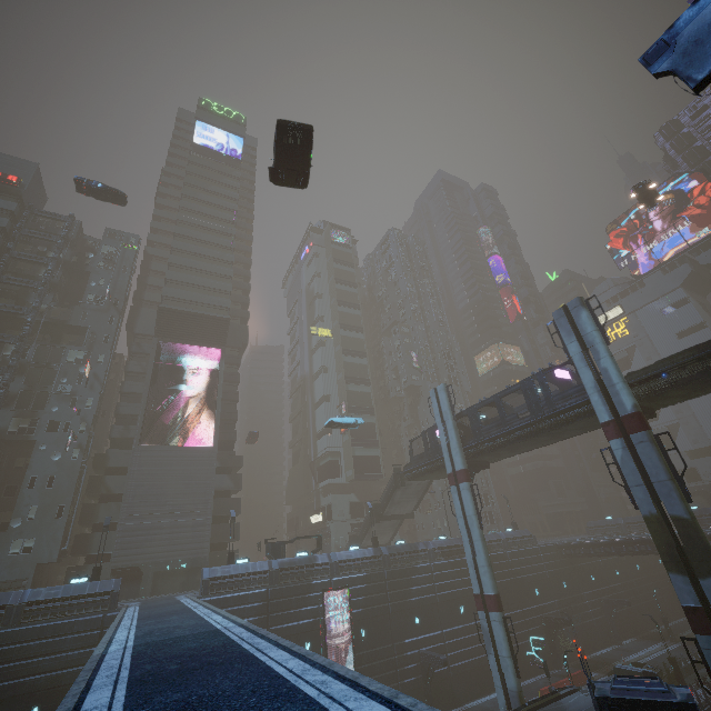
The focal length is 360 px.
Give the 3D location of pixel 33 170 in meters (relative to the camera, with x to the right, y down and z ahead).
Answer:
(-45.18, -25.98, 49.94)

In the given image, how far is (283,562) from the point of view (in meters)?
33.5

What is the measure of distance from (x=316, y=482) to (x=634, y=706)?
187 feet

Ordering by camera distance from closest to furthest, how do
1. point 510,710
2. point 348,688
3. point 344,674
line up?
point 348,688 → point 344,674 → point 510,710

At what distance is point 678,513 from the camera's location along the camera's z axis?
17.5 meters

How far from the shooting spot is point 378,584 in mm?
35625

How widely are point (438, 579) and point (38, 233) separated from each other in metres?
66.3

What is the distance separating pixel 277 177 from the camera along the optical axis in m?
19.1

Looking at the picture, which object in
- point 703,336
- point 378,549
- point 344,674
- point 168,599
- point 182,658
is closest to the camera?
point 344,674

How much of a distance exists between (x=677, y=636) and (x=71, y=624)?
67.3 meters

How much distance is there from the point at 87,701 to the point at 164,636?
7.18 m

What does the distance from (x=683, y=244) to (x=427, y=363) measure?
58.2 metres

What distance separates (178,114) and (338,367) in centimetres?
6419

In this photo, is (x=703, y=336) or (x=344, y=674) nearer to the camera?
(x=344, y=674)

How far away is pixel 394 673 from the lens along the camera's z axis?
107 feet

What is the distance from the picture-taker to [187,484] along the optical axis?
137 feet

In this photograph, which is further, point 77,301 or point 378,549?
point 77,301

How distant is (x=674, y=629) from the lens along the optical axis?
48688 millimetres

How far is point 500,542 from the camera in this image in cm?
4531

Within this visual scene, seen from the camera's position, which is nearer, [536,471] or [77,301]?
[77,301]

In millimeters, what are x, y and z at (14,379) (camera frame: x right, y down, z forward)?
(-38672, 2713, 40375)

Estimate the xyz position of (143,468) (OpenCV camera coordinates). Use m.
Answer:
(-24.22, 12.91, 40.69)

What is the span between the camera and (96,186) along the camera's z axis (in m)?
35.5
